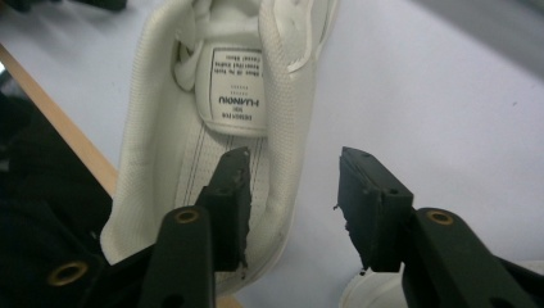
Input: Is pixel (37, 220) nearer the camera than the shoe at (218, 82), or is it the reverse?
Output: the shoe at (218, 82)
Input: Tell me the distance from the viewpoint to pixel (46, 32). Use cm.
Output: 23.3 cm
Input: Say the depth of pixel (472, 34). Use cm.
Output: 19.6 cm
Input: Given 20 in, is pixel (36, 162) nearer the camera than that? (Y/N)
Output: Y
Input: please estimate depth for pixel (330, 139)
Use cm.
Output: 19.2 cm
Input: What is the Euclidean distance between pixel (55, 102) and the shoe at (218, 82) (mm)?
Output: 158 mm
